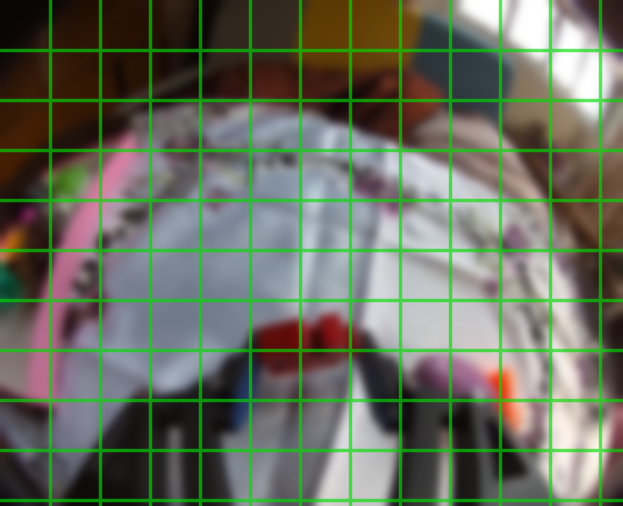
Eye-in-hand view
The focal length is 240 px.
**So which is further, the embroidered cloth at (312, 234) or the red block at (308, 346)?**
The embroidered cloth is further.

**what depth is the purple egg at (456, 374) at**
Its depth is about 11.3 centimetres.

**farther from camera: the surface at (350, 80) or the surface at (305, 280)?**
The surface at (350, 80) lies farther out.

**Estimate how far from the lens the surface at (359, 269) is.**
I'd say 17.0 centimetres.

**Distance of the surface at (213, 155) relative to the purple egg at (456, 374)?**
My estimate is 28.4 centimetres.

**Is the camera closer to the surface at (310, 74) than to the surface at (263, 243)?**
no

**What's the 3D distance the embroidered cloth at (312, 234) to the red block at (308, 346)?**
Around 10.5 centimetres, point to point.

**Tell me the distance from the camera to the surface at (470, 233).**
Looks like 21.5 centimetres.

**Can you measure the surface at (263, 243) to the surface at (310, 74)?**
I'd say 62.7 centimetres.

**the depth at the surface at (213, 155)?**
Roughly 21.9 centimetres from the viewpoint.

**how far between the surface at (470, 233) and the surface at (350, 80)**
Just about 48.3 centimetres.

